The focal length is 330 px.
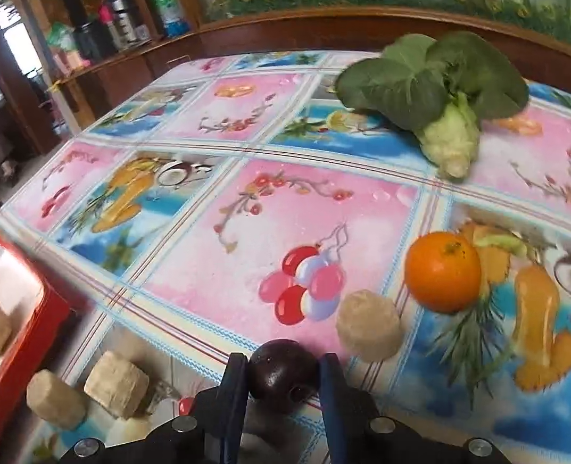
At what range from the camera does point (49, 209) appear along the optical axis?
27.2cm

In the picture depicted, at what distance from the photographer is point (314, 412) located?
0.109 m

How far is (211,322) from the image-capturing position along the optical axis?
14.6 cm

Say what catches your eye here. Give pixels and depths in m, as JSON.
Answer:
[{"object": "counter", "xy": [336, 199], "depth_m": 0.190}]

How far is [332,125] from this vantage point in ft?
0.835

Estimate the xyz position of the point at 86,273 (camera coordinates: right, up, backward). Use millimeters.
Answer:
(-134, -24, -190)

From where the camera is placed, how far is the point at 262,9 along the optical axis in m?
0.988

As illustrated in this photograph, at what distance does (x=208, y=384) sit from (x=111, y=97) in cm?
168.1

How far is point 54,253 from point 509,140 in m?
0.372

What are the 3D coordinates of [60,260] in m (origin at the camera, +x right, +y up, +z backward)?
(-0.171, -0.016, -0.207)

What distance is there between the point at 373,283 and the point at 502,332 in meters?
0.065

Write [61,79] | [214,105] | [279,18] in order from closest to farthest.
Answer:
[214,105] < [279,18] < [61,79]

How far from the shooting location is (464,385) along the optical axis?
4.07 inches

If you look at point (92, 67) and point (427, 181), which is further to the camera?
point (92, 67)

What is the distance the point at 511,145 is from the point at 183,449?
0.274 m

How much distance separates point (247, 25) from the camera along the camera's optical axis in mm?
1026

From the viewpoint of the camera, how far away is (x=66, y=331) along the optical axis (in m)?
0.158

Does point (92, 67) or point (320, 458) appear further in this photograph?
point (92, 67)
